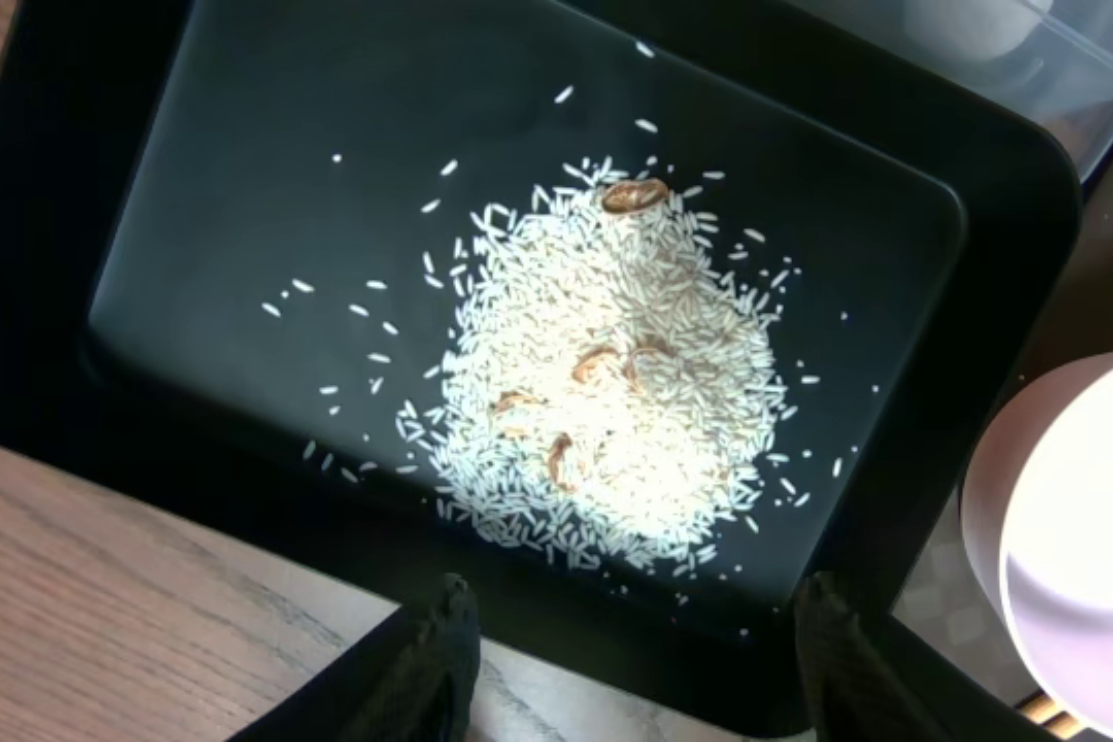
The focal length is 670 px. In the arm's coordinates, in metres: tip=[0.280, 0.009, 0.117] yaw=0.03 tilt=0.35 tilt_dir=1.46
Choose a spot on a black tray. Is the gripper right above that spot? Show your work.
Black tray: at (918, 198)
Where the gripper would land: (610, 438)
Gap right in the image ≈ 0.097 m
Gap up in the image ≈ 0.077 m
Image right, in the arm's axes = (cos(yaw), sin(yaw)) = (cos(0.03), sin(0.03)) = (1.000, 0.030)
Image up, in the arm's axes = (-sin(yaw), cos(yaw)) = (-0.030, 1.000)
Move = gap right · image right + gap up · image up = 0.097 · (1.000, 0.030) + 0.077 · (-0.030, 1.000) = (0.095, 0.080) m
Target = tip + move = (0.280, 0.009) + (0.095, 0.080) = (0.375, 0.089) m
Distance to move = √(0.095² + 0.080²) = 0.124 m
Lined up (within 0.02 m)? 0.124 ≥ 0.02, so no
